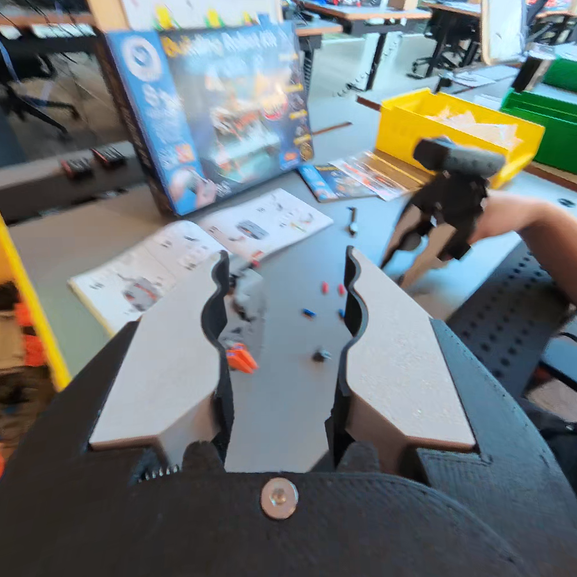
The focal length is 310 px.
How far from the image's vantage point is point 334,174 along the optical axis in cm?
63.5

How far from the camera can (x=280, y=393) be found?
32.2 centimetres

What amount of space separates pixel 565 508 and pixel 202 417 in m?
0.07

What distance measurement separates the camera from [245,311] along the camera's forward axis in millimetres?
274

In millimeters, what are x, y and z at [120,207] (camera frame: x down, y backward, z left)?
(-130, -495, 267)

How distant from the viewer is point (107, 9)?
1.324 ft

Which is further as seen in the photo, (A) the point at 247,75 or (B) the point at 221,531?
(A) the point at 247,75

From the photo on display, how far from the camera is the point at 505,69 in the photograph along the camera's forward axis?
153.5 centimetres

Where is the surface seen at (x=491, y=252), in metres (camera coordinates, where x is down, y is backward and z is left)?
(-0.060, -0.513, -0.333)

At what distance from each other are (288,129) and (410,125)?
0.28 metres

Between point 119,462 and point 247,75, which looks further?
point 247,75

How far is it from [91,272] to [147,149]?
0.18 m

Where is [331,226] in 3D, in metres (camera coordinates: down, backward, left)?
(-0.105, -0.519, -0.071)

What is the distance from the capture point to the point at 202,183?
0.47 metres

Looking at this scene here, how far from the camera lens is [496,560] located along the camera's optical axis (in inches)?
1.77

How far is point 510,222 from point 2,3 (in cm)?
184.8

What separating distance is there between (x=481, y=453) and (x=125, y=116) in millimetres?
504

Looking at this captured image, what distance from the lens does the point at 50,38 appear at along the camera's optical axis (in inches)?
48.77

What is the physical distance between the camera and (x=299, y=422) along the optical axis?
0.30m

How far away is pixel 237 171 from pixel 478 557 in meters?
0.53

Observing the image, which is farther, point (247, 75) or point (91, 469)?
point (247, 75)
